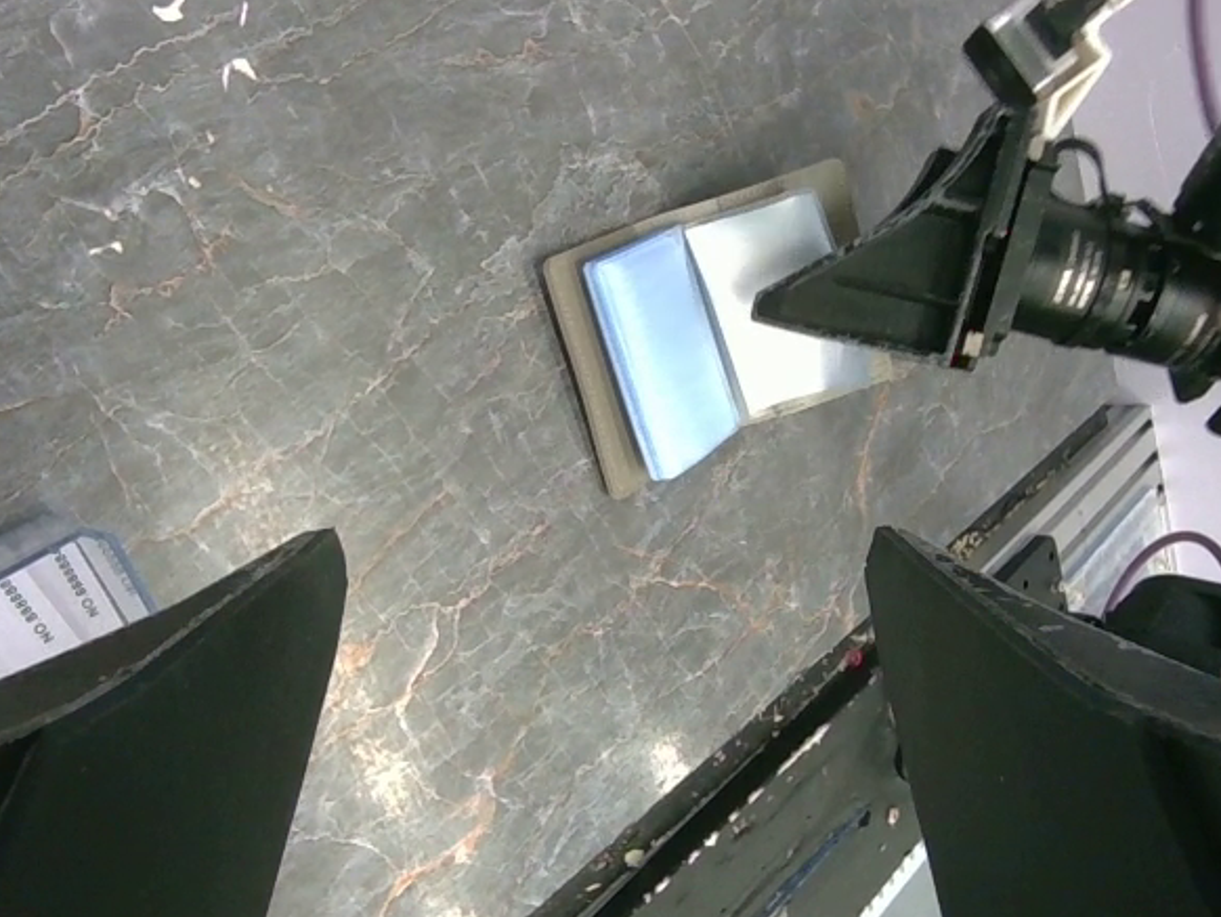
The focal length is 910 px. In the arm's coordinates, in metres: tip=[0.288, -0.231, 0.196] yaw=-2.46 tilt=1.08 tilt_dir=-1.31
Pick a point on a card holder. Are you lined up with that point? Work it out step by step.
Card holder: at (689, 320)
Going straight down, the gripper lands at: (259, 522)
Offset right in the image ≈ 0.172 m
Offset up in the image ≈ 0.083 m
Image right, in the arm's axes = (cos(yaw), sin(yaw)) = (cos(-2.46), sin(-2.46)) = (-0.777, -0.630)
Image up, in the arm's axes = (-sin(yaw), cos(yaw)) = (0.630, -0.777)
Move = offset right * image right + offset up * image up = 0.172 * (-0.777, -0.630) + 0.083 * (0.630, -0.777) = (-0.081, -0.173) m
Goal = tip + move = (0.288, -0.231) + (-0.081, -0.173) = (0.207, -0.404) m
Length of the move = sqrt((-0.081)^2 + (-0.173)^2) = 0.191 m
Lined up (within 0.02 m)? 0.191 >= 0.02, so no
